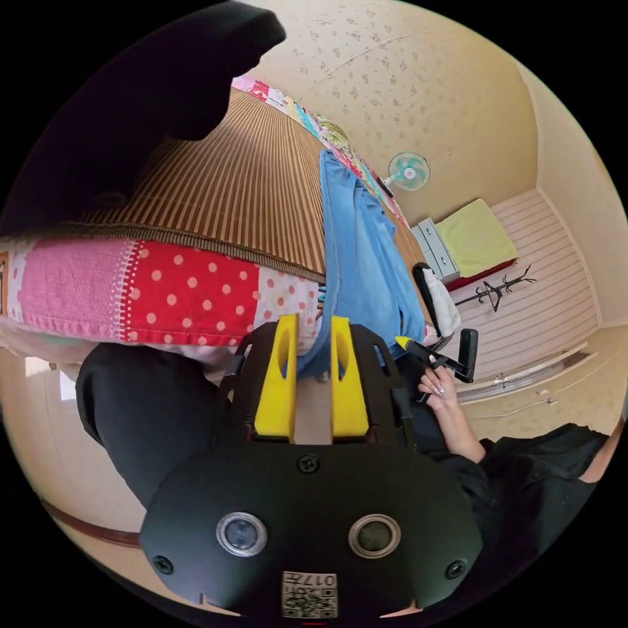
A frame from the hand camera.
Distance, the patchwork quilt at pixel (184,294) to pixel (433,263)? My estimate is 295 cm.
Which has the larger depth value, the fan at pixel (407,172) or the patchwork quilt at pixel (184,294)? My answer is the fan.
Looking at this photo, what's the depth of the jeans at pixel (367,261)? The jeans at pixel (367,261) sits about 45 cm away.
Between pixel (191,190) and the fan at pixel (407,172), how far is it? Roughly 218 cm.
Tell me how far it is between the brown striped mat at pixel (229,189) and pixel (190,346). ~22 cm
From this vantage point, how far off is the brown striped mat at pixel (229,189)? Close to 21 cm.
